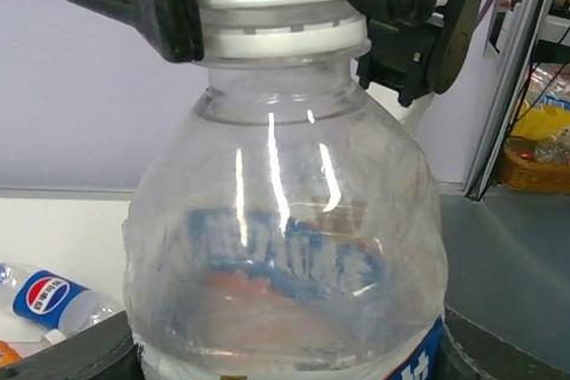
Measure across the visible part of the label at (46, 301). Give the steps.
Actual size ≈ 5.9 cm
Opposite edges: (38, 322), (57, 276)
Apparent size = √((57 − 38)² + (322 − 276)²) = 50 px
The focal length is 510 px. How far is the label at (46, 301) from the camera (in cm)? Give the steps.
Depth = focal length × actual size ÷ apparent size = 510 × 5.9 ÷ 50 = 60.2 cm
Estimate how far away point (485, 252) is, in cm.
81.7
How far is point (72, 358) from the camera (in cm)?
8.2
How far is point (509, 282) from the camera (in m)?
0.772
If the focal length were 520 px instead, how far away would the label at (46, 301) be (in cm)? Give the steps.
Depth = focal length × actual size ÷ apparent size = 520 × 5.9 ÷ 50 = 61.4 cm
